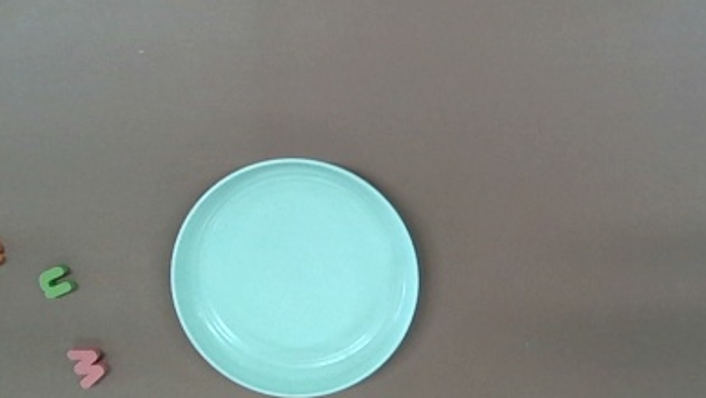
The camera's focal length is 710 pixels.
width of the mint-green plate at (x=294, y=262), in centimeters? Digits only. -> 19.9
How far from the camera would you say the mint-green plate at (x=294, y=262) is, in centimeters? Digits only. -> 58.2
